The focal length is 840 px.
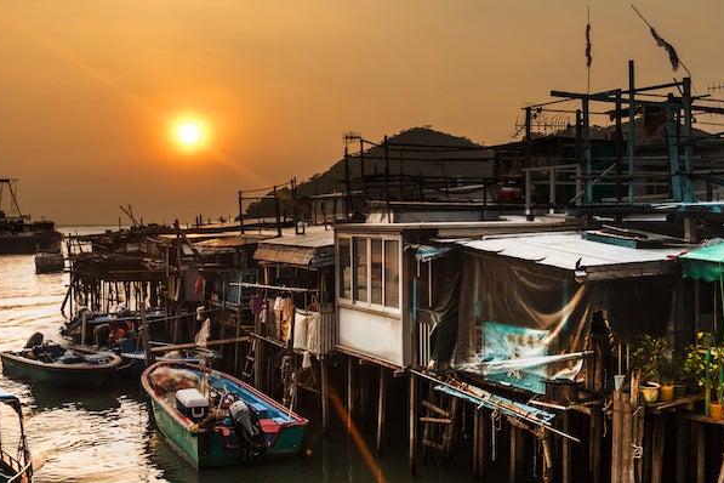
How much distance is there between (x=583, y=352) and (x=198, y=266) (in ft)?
64.4

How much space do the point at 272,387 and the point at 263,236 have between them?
7733 mm

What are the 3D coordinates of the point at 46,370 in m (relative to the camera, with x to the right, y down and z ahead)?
(-10.76, 4.41, 29.09)

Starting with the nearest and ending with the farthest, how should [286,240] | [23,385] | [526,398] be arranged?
1. [526,398]
2. [286,240]
3. [23,385]

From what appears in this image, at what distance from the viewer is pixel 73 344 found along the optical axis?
35.8 m

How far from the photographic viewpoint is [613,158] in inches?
1094

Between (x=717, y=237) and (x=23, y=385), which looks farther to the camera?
(x=23, y=385)

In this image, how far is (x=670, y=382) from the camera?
13887 millimetres

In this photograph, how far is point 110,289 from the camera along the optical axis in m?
52.6

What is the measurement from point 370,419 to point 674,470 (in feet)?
31.1

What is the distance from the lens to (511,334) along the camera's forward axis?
1567 centimetres

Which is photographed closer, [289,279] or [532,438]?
[532,438]

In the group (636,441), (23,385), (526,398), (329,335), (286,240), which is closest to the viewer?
(636,441)

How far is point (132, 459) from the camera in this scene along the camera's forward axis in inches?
831

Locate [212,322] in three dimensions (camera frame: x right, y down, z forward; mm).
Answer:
(-5920, 3204, 33657)

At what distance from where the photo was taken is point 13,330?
48.1 m

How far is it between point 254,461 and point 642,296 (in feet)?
31.4

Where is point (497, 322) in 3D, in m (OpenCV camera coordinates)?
(2.59, 1.53, 15.98)

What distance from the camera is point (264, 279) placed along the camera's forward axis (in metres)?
26.6

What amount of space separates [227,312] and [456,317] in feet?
54.0

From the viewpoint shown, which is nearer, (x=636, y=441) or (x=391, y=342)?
(x=636, y=441)

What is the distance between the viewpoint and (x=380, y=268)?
18497mm

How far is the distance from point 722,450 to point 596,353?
3.11 metres
